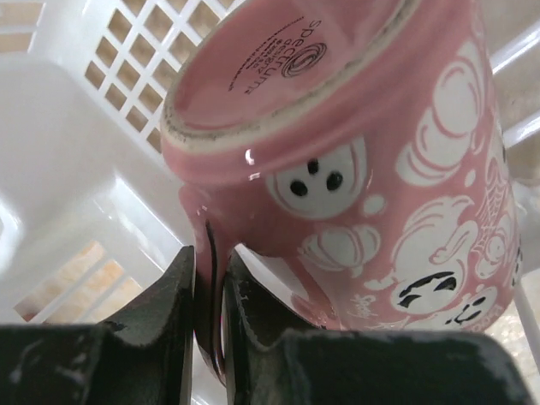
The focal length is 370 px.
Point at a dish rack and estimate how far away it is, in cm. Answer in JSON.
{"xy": [21, 221], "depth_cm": 19.5}
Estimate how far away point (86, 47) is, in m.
0.234
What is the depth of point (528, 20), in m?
0.143
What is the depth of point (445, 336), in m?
0.034
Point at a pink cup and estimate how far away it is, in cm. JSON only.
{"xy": [334, 151], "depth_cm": 8.5}
